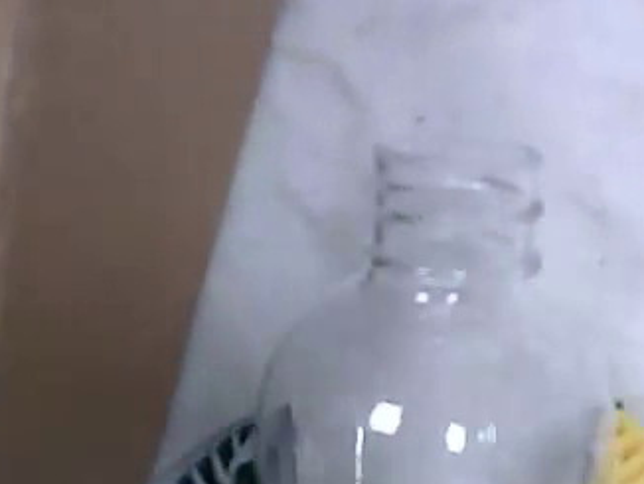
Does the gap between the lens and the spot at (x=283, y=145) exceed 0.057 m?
Yes.
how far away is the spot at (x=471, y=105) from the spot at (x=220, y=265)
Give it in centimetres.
4.4 cm.
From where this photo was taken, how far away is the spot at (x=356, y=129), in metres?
0.124 m.
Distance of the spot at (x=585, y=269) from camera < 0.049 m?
No.
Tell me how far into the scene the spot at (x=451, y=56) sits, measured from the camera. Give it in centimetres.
11.8 cm.
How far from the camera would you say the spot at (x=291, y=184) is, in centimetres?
12.9 cm.
